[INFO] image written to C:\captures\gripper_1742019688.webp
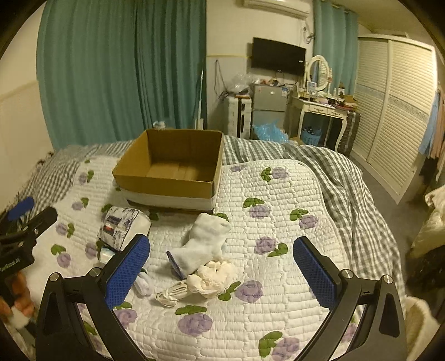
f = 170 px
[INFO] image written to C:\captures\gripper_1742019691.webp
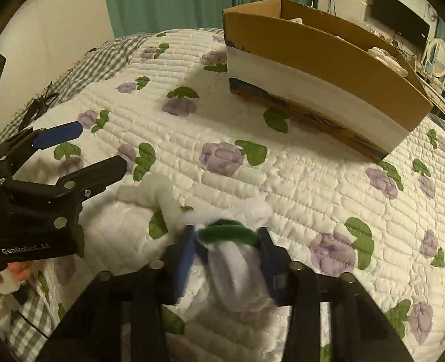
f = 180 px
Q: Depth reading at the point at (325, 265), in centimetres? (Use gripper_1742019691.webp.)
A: The point at (325, 265) sits about 11.0 centimeters away.
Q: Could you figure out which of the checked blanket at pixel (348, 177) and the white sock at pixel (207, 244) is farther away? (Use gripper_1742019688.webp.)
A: The checked blanket is the more distant one.
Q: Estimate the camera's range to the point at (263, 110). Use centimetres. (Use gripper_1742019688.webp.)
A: It's roughly 171.6 centimeters from the lens.
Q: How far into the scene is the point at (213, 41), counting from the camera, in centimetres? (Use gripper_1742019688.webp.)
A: Roughly 150.1 centimeters from the viewpoint.
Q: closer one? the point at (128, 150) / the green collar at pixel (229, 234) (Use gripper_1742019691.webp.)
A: The green collar at pixel (229, 234), it seems.
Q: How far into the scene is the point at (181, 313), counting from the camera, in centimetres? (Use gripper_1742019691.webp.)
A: About 9.5 centimeters from the camera.
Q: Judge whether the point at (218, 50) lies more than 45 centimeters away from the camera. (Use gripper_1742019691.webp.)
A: No
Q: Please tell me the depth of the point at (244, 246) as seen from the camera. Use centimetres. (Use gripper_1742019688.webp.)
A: About 31.7 centimeters.
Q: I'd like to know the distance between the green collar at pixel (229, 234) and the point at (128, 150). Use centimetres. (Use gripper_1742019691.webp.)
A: approx 16.5 centimeters
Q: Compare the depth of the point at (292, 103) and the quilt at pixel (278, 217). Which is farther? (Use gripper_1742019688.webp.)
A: It would be the point at (292, 103).
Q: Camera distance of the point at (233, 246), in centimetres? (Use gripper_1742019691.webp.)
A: It's 10.3 centimeters away.
